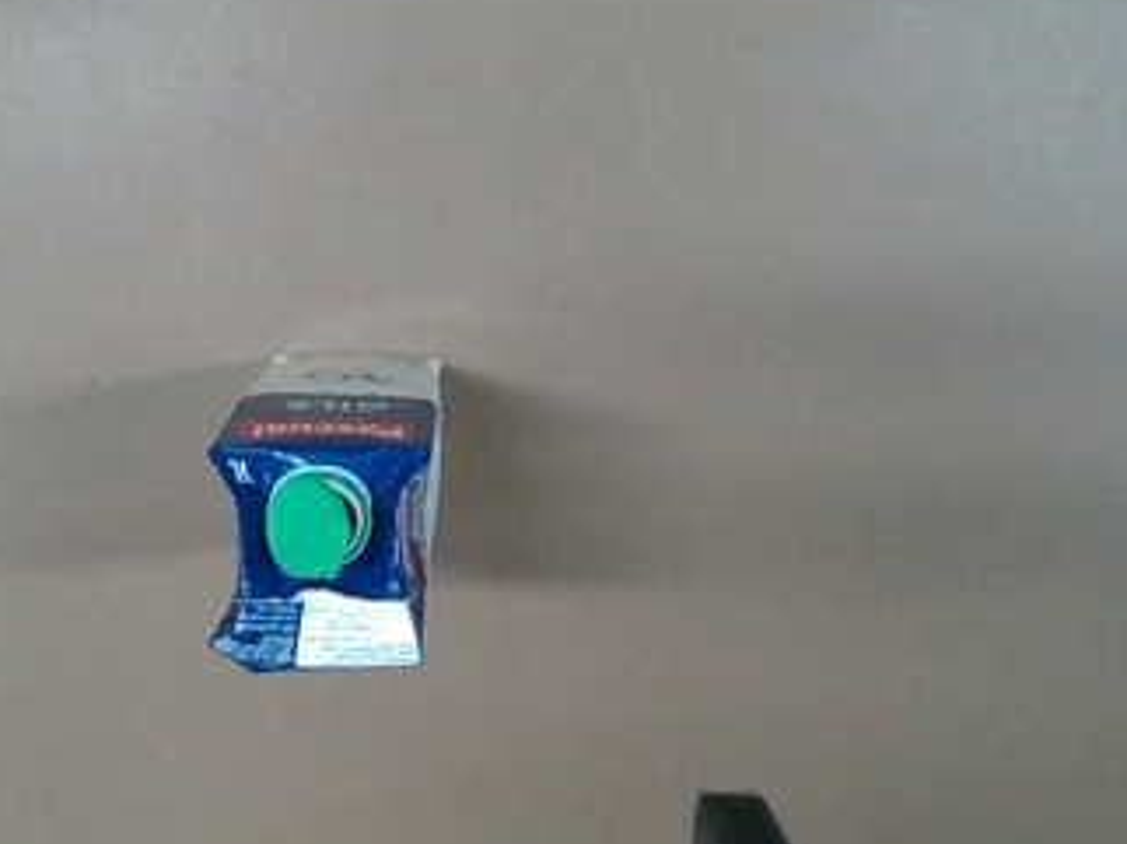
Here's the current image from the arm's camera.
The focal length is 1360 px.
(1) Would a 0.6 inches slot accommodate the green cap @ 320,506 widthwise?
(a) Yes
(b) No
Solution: b
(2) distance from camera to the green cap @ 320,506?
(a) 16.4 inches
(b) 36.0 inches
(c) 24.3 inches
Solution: a
